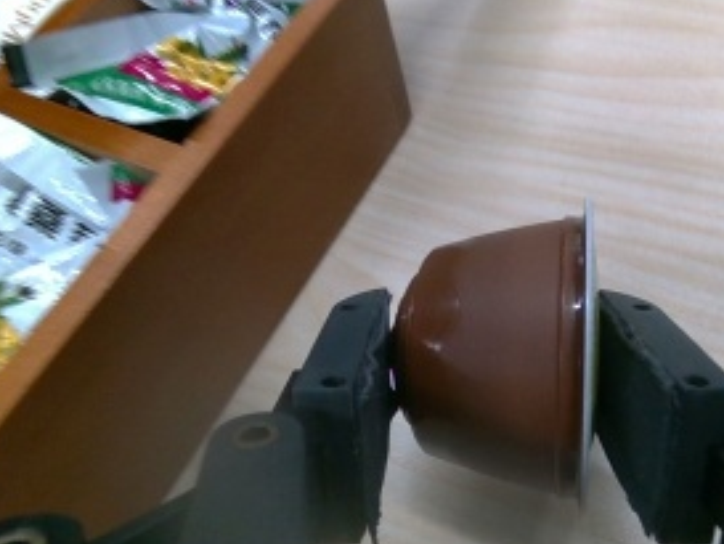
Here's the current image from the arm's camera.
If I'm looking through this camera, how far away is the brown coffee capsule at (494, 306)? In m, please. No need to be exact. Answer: It's about 0.09 m away.
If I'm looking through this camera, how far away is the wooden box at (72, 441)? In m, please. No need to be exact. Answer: It's about 0.10 m away.
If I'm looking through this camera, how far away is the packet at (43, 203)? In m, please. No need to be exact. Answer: It's about 0.12 m away.
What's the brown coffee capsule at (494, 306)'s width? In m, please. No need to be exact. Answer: I'd estimate 0.03 m.
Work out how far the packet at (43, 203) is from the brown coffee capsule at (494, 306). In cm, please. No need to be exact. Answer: About 10 cm apart.
